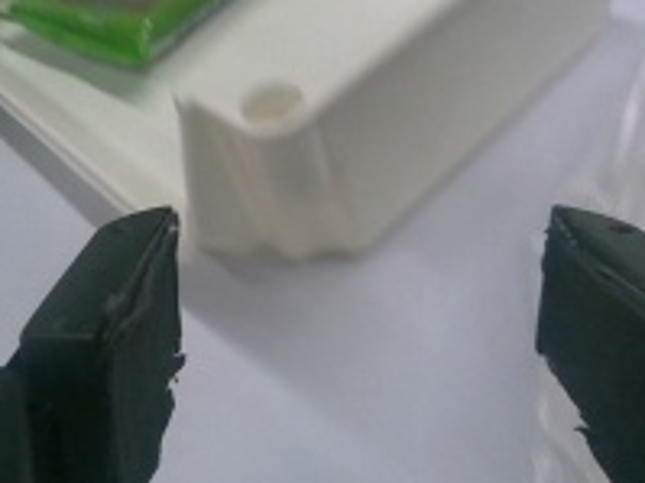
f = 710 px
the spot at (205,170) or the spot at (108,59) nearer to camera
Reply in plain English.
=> The spot at (205,170) is the nearer one.
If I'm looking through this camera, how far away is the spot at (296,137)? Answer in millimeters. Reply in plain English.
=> Approximately 166 millimetres.
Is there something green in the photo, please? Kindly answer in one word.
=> Yes
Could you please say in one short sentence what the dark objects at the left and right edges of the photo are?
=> They appear to be the fingers of a gripper.
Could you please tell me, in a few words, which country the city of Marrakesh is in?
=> Morocco
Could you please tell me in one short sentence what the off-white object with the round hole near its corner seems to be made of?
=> It seems to be made of plastic.
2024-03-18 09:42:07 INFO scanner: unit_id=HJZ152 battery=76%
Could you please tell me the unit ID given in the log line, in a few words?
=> HJZ152
